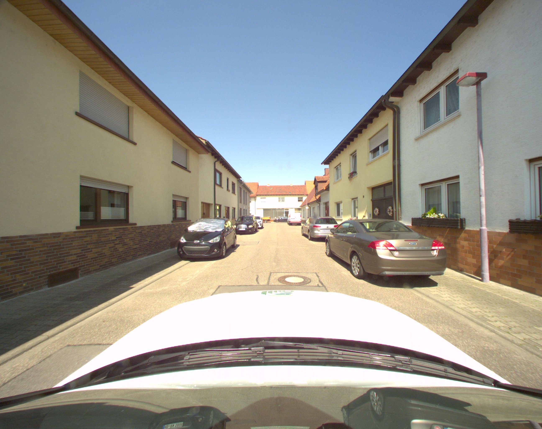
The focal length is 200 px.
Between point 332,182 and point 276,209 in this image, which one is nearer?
point 332,182

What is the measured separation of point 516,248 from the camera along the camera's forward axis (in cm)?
405

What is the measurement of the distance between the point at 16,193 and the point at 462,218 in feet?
32.2

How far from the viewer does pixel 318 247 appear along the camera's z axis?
9.80 metres

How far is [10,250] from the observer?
3738mm

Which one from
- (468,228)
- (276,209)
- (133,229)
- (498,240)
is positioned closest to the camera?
(498,240)

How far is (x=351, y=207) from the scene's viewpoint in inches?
524

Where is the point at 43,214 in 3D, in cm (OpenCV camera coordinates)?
(-491, 2, 430)

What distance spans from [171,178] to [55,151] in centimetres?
504

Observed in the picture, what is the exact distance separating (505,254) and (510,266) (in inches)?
9.4

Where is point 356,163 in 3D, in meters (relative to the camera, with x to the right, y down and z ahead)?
(4.86, -2.89, 12.03)

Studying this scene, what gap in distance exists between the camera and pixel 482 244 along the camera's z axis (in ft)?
14.8

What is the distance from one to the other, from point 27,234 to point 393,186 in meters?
10.6

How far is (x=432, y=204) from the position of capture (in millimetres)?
6446

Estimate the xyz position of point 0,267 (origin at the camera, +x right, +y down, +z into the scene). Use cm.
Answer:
(-488, 94, 360)

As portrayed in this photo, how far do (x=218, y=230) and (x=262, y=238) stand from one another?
19.4ft

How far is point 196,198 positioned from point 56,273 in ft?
27.3

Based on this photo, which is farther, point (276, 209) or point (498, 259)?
point (276, 209)

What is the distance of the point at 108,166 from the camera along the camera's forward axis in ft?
19.6

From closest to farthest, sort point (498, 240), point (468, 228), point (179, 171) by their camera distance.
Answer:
point (498, 240), point (468, 228), point (179, 171)

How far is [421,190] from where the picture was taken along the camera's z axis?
272 inches

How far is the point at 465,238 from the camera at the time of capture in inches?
203

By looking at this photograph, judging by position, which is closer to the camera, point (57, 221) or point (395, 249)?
point (395, 249)
